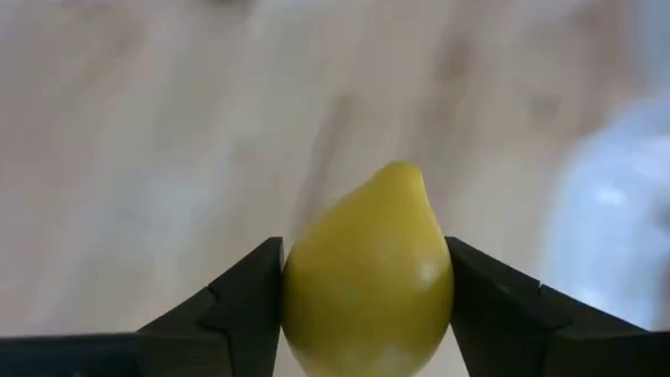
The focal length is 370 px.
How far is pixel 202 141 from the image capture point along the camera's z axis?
0.549 feet

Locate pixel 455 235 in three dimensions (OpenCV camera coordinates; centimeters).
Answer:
(6.5, 2.6, 20.5)

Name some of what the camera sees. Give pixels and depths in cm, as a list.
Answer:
- yellow lemon (367, 278): 8.4 cm

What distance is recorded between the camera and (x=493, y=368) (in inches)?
3.11

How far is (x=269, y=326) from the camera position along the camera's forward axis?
0.086 metres

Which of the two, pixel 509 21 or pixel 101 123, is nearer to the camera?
pixel 101 123

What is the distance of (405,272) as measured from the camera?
0.085 metres

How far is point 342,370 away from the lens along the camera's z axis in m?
0.087

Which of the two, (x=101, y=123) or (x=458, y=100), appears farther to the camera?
(x=458, y=100)

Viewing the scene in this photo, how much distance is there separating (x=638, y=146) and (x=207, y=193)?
10.97 inches

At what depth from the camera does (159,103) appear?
0.163 meters

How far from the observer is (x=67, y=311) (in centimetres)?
14.5

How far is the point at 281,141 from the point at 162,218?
62 millimetres

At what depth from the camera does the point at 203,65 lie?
17.1 centimetres

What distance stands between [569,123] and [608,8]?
0.097 m

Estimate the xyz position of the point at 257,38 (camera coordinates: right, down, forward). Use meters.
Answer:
(-0.037, -0.071, 0.180)

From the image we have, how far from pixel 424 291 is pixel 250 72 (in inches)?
5.29

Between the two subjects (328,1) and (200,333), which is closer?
(200,333)
